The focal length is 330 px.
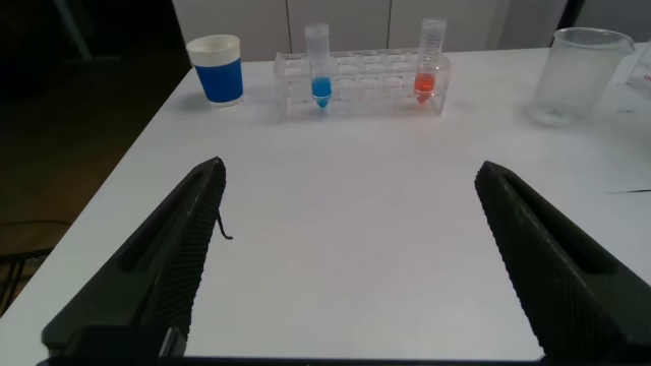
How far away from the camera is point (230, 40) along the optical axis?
505mm

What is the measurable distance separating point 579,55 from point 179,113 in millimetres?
543

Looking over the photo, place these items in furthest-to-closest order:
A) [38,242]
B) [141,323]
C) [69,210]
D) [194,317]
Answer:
[69,210], [38,242], [194,317], [141,323]

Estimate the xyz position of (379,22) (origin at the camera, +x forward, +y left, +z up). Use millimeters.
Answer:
(1279, -236, 622)

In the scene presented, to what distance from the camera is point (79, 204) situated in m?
1.53

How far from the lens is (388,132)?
445 mm

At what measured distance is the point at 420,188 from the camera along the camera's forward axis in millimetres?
359

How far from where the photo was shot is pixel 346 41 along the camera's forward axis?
1317 mm

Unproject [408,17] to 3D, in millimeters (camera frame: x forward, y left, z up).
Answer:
(1235, -336, 620)

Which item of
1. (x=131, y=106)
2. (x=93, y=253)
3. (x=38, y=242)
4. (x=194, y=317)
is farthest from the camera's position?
(x=131, y=106)

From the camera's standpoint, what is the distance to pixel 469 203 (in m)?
0.34

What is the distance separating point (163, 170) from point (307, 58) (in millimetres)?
256

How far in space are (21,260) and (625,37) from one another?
146.0 centimetres

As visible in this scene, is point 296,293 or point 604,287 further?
point 296,293

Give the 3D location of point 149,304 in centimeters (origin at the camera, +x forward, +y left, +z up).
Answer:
(6.5, 3.4, -2.5)

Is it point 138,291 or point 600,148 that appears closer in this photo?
point 138,291

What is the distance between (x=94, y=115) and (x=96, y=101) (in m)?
0.22

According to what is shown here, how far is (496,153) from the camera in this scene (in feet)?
1.32

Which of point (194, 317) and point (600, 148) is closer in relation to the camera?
point (194, 317)

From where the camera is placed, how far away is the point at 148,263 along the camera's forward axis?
7.4 centimetres

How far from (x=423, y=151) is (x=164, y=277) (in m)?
0.38

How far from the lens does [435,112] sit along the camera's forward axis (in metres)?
0.48

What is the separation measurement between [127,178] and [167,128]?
0.11 meters
